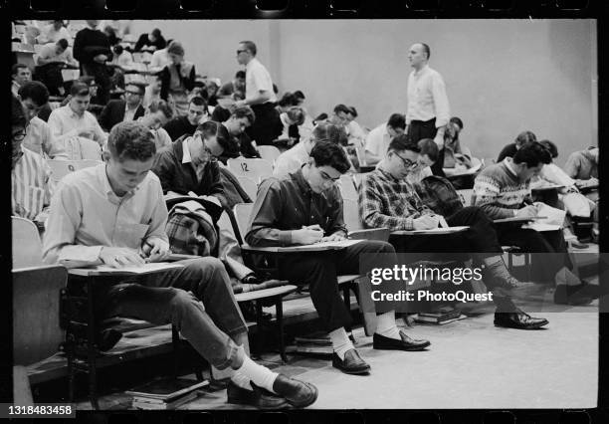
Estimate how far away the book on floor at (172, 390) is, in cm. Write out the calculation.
Opposite edges: (125, 391), (202, 388)
Actual size ~ 34.3 cm
Size in pixels = sqrt((202 - 125)**2 + (391 - 388)**2) = 77 px
Focal length ~ 720 px
Depth = focal length * actual size / size in pixels = 720 * 34.3 / 77 = 320.7 cm
